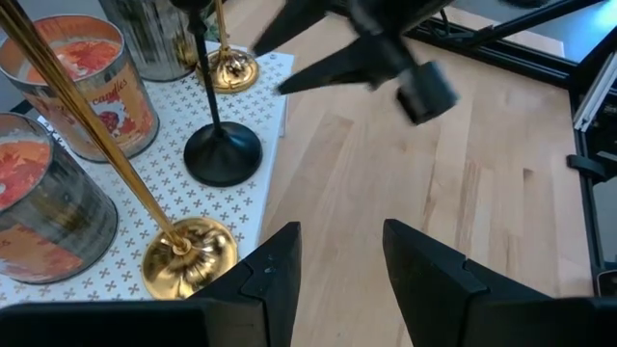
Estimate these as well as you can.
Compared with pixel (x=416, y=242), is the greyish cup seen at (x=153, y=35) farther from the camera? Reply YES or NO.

YES

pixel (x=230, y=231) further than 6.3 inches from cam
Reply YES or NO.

YES

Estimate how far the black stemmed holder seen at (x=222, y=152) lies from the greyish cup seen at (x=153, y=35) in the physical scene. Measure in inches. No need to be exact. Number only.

5

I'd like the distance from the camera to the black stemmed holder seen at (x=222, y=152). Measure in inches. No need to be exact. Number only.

10

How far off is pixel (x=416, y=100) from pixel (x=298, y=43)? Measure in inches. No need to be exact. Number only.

18

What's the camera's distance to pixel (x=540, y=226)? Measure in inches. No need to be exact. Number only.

18

